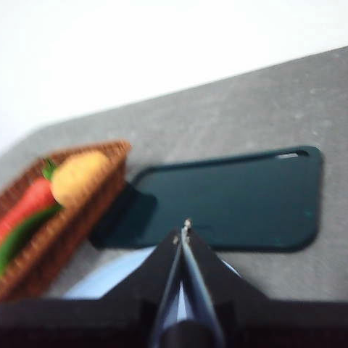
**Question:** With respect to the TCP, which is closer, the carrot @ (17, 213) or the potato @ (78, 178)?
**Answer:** the potato

